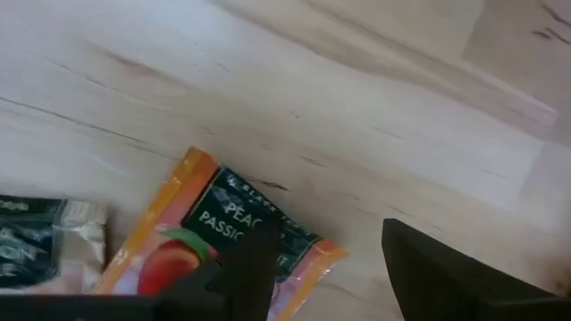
The z-distance from the camera to the red peach sachet @ (207,231) is 4.0 in.
Straight-line range from the fingertips to the pale sachet @ (34,253): 3.7 in.
With respect to the gripper tips, the lateral displacement of the red peach sachet @ (207,231) is 1.6 in left.
